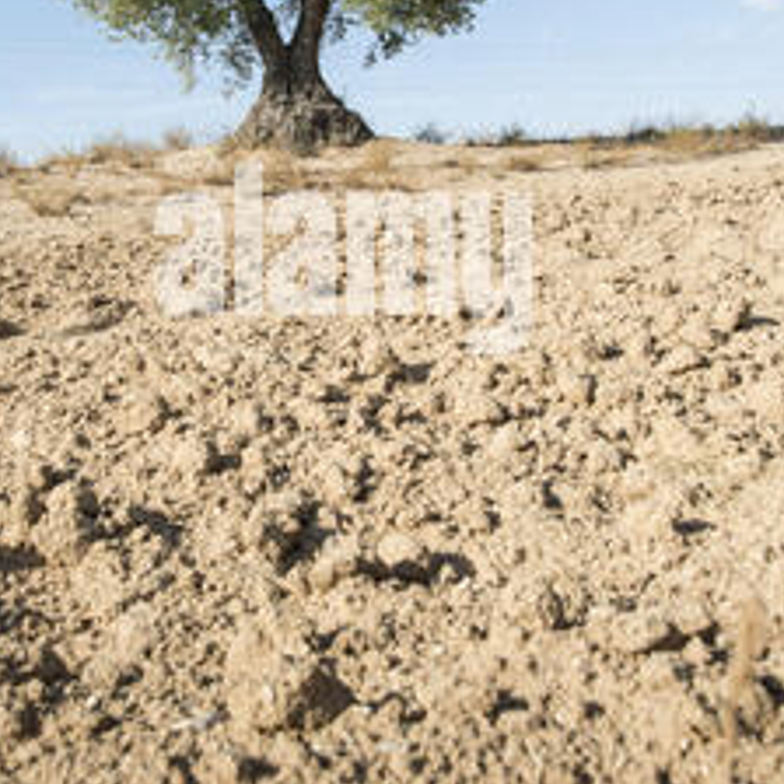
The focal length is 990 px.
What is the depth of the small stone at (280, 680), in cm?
222.5
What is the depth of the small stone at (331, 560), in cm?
260.7
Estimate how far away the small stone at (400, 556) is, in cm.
264.5
